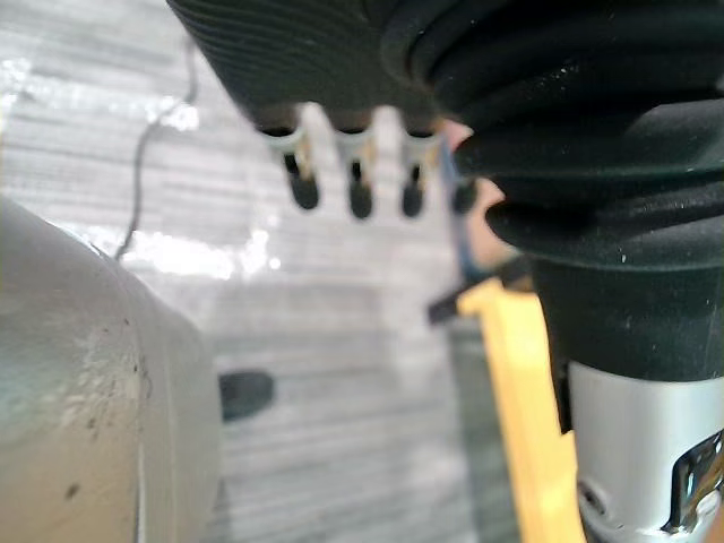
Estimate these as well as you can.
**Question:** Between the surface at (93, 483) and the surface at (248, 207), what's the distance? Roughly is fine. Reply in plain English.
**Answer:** Going straight from the surface at (93, 483) to the surface at (248, 207) covers 0.55 m.

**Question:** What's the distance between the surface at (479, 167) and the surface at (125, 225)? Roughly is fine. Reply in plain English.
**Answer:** From the surface at (479, 167) to the surface at (125, 225) it is 0.59 m.

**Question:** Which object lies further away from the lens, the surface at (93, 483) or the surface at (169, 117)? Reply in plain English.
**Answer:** Of the surface at (93, 483) and the surface at (169, 117), the one sitting further away is the surface at (169, 117).

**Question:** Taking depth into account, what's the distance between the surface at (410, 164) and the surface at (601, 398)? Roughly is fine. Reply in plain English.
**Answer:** The straight-line distance between the surface at (410, 164) and the surface at (601, 398) is 0.11 m.

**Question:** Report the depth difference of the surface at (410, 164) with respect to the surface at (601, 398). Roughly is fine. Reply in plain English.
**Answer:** The surface at (410, 164) is more remote from the camera than the surface at (601, 398) by 0.08 m.

